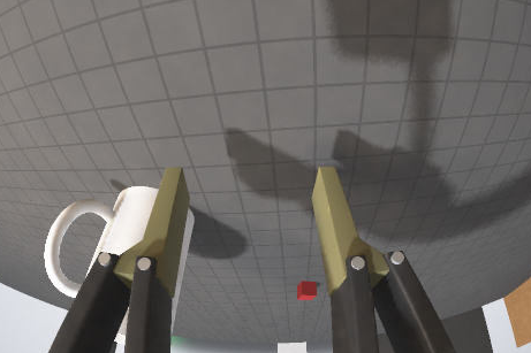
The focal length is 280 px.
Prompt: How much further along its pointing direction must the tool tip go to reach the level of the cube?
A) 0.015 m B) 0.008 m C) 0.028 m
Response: C)

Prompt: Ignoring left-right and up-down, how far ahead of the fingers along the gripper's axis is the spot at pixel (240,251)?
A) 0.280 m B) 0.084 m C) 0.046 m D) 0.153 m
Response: C)

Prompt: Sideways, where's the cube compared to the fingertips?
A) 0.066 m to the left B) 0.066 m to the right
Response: B)

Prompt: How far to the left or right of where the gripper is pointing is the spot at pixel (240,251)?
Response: 0.010 m to the left.

